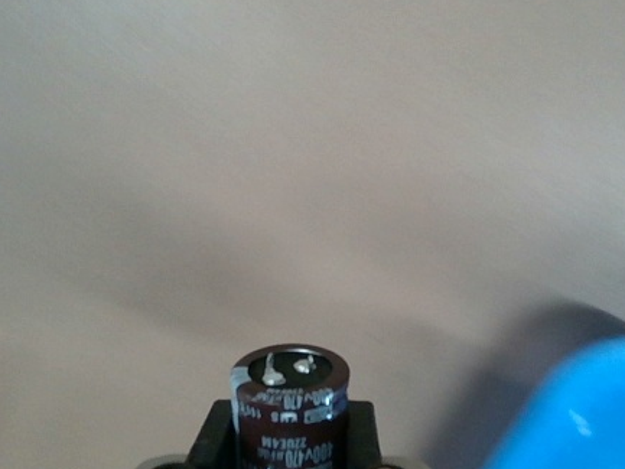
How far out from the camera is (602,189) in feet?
0.742

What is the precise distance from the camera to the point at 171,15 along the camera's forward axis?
22.5cm

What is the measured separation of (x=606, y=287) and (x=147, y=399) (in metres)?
0.211

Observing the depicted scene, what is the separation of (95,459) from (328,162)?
7.18 inches

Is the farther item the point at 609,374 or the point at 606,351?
the point at 609,374

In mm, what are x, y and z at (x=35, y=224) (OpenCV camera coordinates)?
(-122, -4, 248)

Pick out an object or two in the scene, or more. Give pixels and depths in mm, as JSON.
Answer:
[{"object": "tabletop", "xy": [293, 107], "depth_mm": 229}, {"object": "electrolytic capacitor", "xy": [287, 445], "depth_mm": 128}]

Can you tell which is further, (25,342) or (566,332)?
(25,342)

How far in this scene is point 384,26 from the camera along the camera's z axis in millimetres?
220

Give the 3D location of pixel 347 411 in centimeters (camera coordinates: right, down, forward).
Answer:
(0.9, 4.4, 13.8)

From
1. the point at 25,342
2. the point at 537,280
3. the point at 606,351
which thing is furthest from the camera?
the point at 25,342

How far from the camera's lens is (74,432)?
10.57 inches

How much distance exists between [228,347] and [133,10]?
147mm

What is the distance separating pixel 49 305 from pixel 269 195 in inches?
4.47

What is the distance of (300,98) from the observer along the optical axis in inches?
8.98

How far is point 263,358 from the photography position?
14.5 centimetres

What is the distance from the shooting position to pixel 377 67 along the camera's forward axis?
22.3cm

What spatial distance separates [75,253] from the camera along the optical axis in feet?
0.818
